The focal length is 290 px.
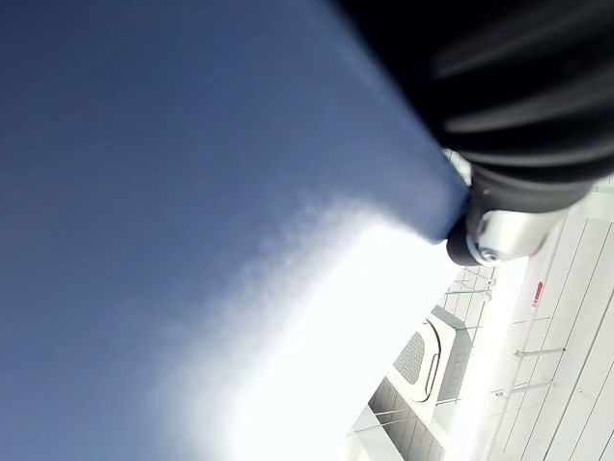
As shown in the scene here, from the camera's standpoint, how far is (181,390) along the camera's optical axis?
0.257 ft

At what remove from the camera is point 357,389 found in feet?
0.34

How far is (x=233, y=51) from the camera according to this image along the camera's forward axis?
0.04 meters

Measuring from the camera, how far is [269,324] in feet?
0.27

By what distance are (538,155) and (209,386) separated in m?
0.09

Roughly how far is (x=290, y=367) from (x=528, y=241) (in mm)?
72

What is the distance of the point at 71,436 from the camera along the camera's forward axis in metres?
0.05

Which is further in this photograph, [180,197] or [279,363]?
[279,363]

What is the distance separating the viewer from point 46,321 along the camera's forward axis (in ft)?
0.15

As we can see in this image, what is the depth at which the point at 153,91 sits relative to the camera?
0.04 meters

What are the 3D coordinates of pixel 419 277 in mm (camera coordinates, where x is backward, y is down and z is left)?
(-96, 16, -37)

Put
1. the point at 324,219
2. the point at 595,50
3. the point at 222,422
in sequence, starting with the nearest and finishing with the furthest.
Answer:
1. the point at 595,50
2. the point at 324,219
3. the point at 222,422

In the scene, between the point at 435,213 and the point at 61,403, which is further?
the point at 435,213

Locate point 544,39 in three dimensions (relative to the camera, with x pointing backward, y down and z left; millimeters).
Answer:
(-35, -23, -29)

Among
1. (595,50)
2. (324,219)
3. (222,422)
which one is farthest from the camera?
(222,422)

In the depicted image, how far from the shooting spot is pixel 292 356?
0.09 metres

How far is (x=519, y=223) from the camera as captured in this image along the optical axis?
0.206ft

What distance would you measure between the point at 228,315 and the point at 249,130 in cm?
4.7

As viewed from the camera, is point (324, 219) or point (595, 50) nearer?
point (595, 50)

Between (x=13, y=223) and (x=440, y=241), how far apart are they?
0.271 ft

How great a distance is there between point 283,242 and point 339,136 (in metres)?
0.02

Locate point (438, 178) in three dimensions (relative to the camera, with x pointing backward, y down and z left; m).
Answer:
(-0.063, -0.011, -0.029)
